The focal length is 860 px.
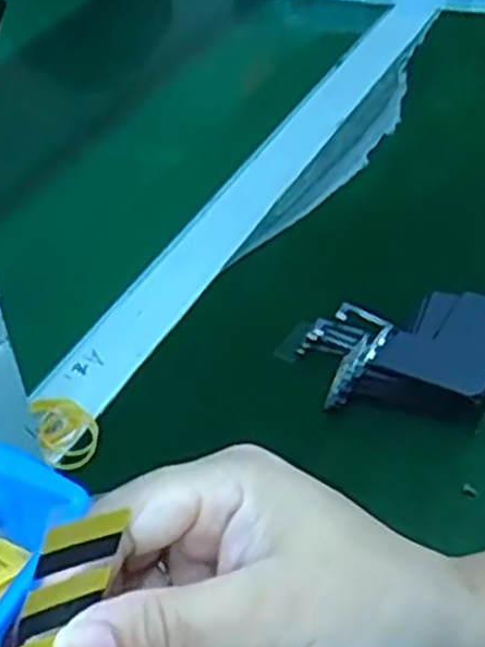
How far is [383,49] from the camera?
79.5 centimetres

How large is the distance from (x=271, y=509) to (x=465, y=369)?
0.777ft

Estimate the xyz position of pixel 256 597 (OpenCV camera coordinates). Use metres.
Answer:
(0.004, 0.066, 0.201)

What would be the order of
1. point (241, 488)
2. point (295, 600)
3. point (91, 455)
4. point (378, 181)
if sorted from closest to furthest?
point (295, 600) < point (241, 488) < point (91, 455) < point (378, 181)

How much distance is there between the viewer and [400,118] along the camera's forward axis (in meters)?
0.687

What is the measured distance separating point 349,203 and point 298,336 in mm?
220

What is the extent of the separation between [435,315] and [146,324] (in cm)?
16.2

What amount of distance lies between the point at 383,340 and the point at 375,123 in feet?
0.906

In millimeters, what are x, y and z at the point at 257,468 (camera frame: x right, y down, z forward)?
(4, 39, 226)

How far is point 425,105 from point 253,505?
0.548 metres

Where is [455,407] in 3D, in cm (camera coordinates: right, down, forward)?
(10.7, 4.3, 43.6)

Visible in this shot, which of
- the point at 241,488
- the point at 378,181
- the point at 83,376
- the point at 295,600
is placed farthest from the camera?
the point at 378,181

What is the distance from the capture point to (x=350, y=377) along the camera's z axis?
445 mm

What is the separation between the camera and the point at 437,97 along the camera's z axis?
71.8cm

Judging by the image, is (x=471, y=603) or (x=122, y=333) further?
(x=122, y=333)

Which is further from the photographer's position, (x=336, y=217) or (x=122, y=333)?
(x=336, y=217)

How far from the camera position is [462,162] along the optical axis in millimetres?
677

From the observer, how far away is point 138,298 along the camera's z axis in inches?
20.30

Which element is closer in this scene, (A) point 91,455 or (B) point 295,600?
(B) point 295,600

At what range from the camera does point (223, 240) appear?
1.865ft

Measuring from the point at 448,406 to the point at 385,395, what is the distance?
32 millimetres

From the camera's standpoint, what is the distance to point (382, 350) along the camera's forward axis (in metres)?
0.455

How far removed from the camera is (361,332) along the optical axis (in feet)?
1.562
